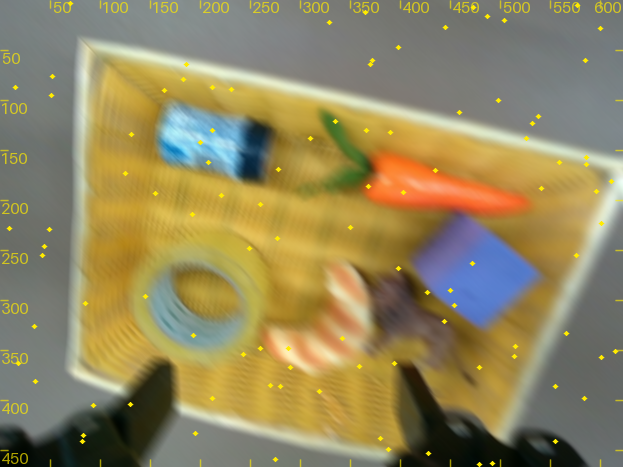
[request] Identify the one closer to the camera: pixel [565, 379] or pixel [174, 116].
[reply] pixel [174, 116]
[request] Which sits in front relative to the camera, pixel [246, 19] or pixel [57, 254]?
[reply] pixel [246, 19]
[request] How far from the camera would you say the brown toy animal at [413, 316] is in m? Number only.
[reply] 0.337
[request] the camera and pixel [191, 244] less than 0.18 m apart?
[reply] no
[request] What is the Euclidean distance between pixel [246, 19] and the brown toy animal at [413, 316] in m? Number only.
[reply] 0.289
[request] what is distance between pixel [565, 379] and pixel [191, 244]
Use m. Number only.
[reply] 0.393
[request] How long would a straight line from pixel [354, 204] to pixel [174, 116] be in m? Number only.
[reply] 0.163
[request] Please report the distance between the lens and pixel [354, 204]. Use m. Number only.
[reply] 0.337
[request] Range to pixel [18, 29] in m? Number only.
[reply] 0.311
